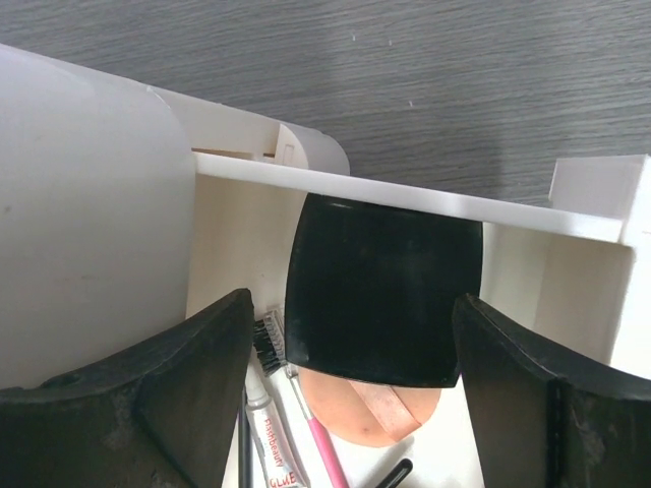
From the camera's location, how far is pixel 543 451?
0.07 metres

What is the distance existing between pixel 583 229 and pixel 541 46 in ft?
0.54

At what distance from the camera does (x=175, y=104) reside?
13.1 cm

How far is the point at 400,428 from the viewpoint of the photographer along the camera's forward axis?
0.573 feet

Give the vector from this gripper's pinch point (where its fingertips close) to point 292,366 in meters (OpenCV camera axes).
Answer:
(-0.023, 0.032, 0.040)

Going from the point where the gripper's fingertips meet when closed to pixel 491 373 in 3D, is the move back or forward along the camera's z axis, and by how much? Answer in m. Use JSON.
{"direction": "back", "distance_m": 0.045}

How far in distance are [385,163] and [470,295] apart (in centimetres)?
13.5

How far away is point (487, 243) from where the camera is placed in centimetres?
17.1

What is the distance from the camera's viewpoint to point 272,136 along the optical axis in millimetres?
190

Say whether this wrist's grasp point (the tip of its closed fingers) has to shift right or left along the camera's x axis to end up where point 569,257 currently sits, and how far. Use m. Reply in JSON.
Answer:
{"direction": "right", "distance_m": 0.070}

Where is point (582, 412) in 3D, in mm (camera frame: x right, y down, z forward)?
(38, 25, 61)

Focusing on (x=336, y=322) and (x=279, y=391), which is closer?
(x=336, y=322)

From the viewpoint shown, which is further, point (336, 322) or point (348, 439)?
point (348, 439)

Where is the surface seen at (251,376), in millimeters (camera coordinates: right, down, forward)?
(-31, 56, 188)

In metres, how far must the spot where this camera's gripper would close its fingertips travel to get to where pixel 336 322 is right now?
0.01

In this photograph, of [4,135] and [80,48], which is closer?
[4,135]

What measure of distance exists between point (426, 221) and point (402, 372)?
5.4cm

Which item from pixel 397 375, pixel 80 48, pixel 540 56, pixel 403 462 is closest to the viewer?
pixel 397 375

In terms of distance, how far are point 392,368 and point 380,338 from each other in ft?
0.04

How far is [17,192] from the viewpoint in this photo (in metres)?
0.08

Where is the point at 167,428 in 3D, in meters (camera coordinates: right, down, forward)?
(-0.030, 0.035, 0.086)

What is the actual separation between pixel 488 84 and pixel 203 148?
6.45 inches

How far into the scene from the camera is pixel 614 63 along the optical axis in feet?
0.69

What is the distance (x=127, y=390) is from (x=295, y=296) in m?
0.09

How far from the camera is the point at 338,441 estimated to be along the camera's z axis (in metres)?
0.19

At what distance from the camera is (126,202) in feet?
0.34

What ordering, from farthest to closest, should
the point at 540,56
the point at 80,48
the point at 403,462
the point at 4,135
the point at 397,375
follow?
the point at 80,48, the point at 540,56, the point at 403,462, the point at 397,375, the point at 4,135
